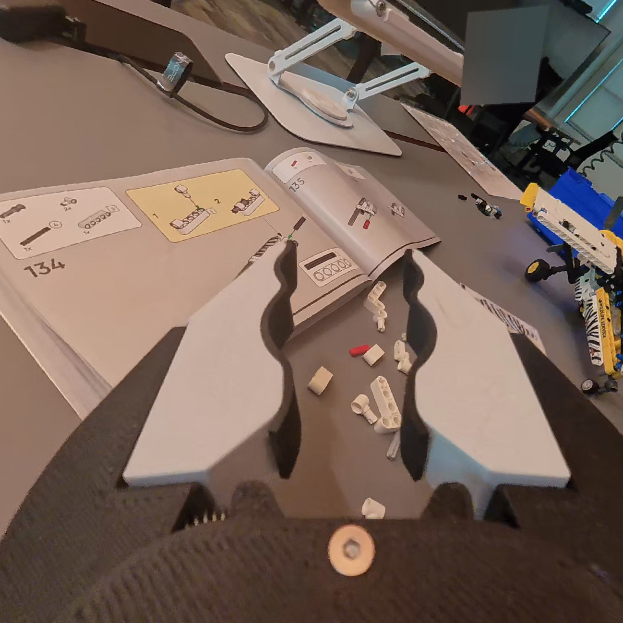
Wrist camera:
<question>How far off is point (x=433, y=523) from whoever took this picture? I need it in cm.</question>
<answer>About 5.4 cm</answer>
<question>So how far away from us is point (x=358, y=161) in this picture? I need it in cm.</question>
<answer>About 44.9 cm</answer>
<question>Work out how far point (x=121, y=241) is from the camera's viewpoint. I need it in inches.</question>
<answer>About 7.8 in</answer>
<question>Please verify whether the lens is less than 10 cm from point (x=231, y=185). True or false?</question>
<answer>False</answer>
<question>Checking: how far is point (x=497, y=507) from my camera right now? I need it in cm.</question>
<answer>About 6.3 cm</answer>
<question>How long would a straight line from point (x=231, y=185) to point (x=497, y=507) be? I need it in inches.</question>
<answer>About 9.4 in</answer>
